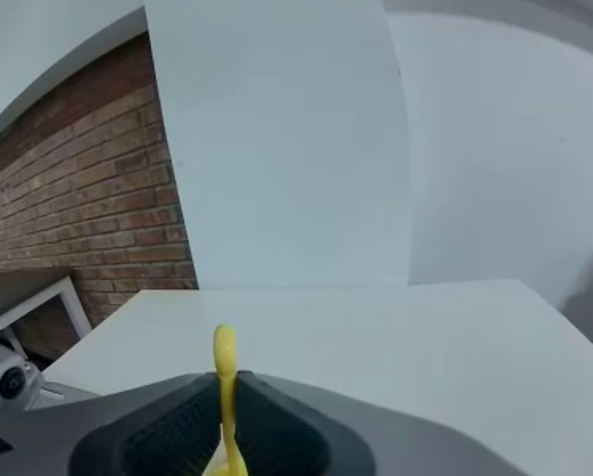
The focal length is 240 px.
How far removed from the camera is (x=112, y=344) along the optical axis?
0.925ft

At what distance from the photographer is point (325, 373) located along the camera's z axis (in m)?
0.247

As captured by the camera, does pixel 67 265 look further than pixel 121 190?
Yes

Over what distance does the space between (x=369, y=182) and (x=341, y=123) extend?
0.097 m

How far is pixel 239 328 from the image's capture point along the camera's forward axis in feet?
1.090

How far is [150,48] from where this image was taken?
0.451m

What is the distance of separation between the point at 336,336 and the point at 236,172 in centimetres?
29.1

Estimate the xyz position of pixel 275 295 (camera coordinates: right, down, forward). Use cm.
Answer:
(-3.4, 10.1, 41.7)

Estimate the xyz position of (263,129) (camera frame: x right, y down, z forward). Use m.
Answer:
(-0.046, -0.170, 0.361)

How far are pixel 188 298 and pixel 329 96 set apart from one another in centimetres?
42.4

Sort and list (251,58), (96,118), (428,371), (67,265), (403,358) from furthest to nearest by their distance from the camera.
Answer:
(67,265) → (96,118) → (251,58) → (403,358) → (428,371)

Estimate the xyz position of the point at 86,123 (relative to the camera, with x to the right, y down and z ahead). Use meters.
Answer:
(-0.600, -0.366, 0.509)

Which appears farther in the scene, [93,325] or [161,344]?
[93,325]

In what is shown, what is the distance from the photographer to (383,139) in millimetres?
354

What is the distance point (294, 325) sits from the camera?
0.335m

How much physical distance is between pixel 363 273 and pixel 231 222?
0.243 metres

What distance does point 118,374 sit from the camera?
0.227 m

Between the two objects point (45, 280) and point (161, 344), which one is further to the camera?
point (45, 280)

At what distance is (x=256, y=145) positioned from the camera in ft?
1.210

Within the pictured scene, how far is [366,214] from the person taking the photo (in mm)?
388

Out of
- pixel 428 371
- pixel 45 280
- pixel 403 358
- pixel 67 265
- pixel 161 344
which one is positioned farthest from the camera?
pixel 67 265

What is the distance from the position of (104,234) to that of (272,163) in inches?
25.34

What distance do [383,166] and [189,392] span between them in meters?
0.375
